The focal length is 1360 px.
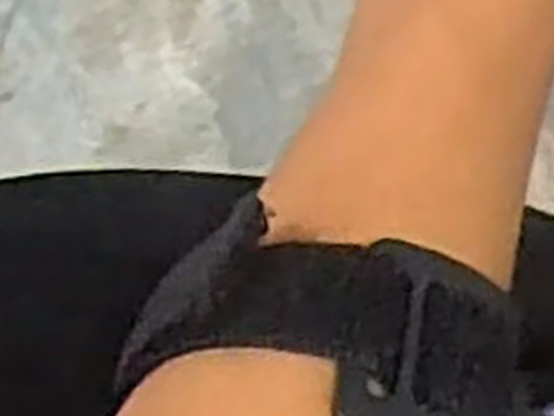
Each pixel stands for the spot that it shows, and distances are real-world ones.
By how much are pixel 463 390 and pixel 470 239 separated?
0.03 m

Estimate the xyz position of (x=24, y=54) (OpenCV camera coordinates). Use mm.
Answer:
(-85, -52, 468)

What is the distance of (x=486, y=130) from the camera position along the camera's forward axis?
0.25 meters

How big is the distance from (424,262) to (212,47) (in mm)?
245

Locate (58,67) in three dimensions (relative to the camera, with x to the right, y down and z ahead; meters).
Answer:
(-0.073, -0.047, 0.466)

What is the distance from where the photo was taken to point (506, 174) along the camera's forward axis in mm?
250

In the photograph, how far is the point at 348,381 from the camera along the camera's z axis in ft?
0.69

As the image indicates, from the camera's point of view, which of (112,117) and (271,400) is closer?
(271,400)

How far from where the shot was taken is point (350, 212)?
226 mm

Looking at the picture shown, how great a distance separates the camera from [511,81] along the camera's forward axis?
254 mm

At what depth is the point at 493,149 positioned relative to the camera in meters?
0.25

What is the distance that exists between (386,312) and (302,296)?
0.01 metres

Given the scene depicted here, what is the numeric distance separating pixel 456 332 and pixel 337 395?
0.88 inches

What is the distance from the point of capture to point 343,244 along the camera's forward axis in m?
0.22

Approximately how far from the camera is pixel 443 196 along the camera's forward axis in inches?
9.15

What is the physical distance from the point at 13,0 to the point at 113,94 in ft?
0.15

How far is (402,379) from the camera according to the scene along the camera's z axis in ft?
0.68

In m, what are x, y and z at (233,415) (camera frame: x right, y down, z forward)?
(-0.006, 0.031, 0.207)

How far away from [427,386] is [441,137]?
4.9 centimetres
